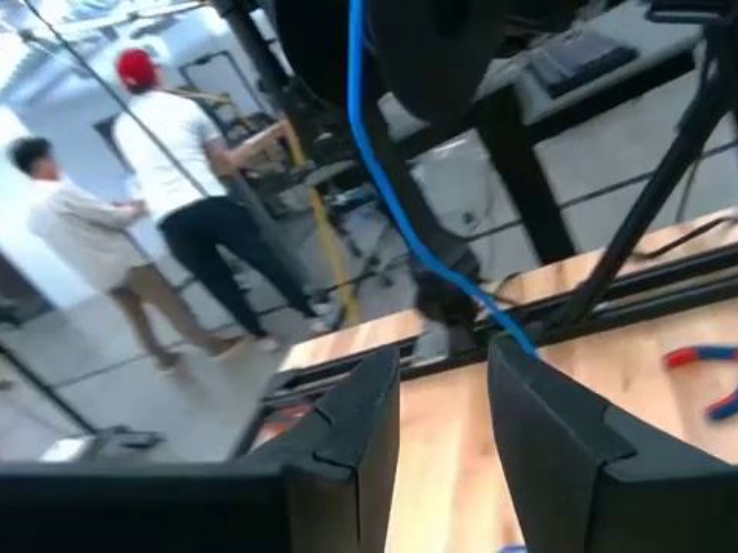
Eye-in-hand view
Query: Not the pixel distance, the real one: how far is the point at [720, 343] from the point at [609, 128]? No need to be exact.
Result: 113 inches
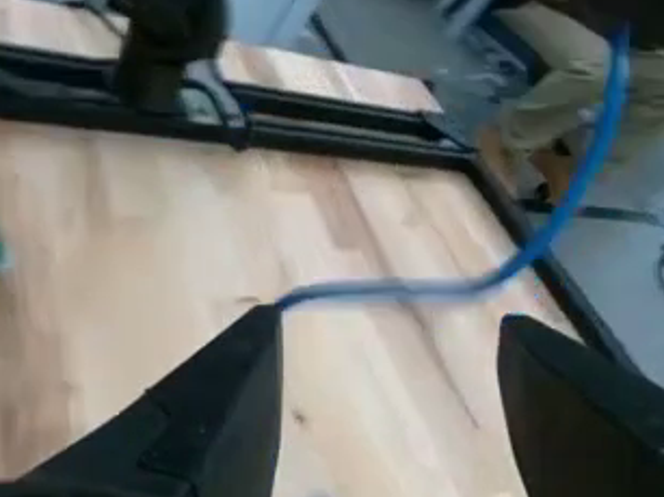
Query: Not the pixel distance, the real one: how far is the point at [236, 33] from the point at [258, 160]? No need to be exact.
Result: 50 inches
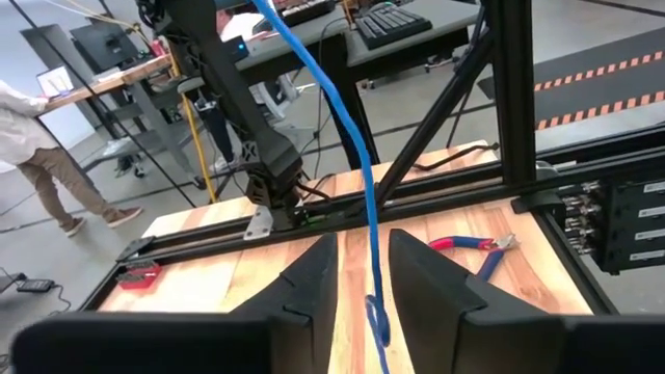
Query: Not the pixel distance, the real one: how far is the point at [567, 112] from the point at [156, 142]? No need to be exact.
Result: 127 inches
